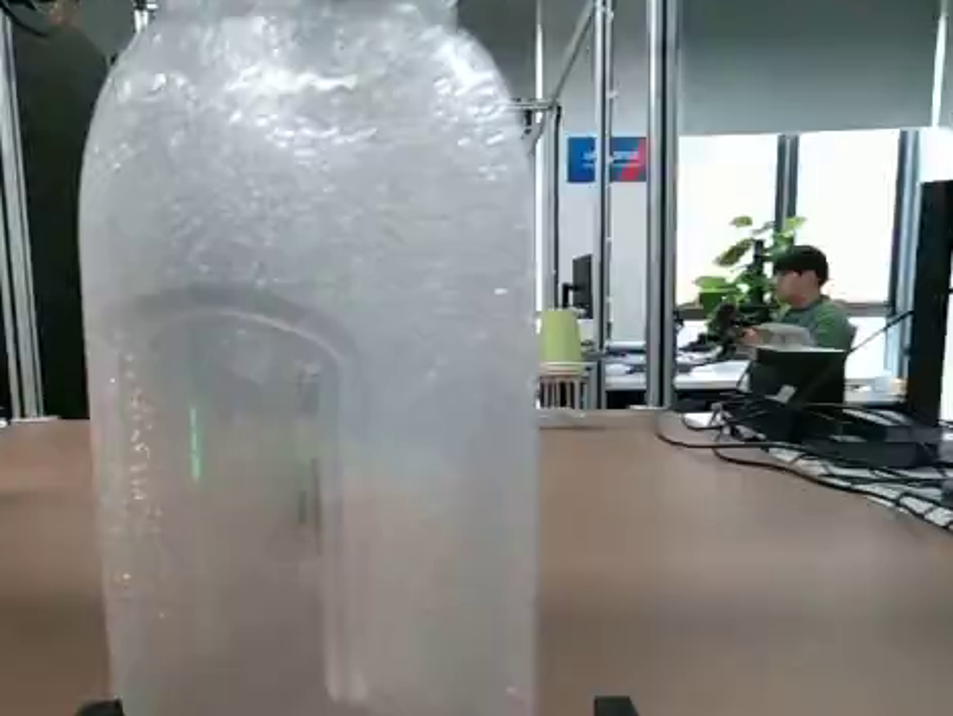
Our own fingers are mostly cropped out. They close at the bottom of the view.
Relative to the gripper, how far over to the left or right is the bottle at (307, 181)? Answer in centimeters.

0.7 cm to the left.

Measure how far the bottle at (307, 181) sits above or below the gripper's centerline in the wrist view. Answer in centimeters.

9.5 cm up.

